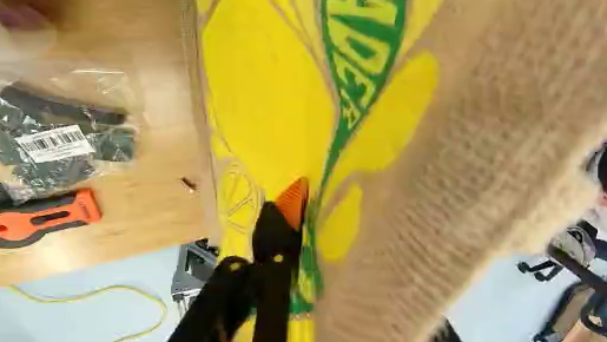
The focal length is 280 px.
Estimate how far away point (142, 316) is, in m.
1.299
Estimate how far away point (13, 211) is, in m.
0.293
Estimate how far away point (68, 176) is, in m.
0.293
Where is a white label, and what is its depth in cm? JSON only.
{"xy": [65, 142], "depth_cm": 26.7}
